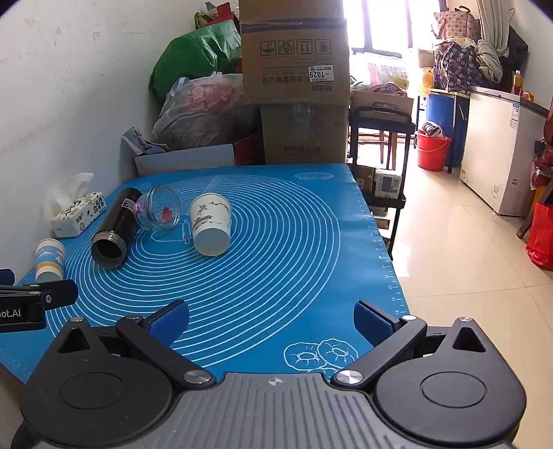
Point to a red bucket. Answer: x=432, y=149
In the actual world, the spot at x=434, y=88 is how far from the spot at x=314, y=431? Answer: 255.5 cm
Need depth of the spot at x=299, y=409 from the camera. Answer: 4.7 cm
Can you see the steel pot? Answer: nope
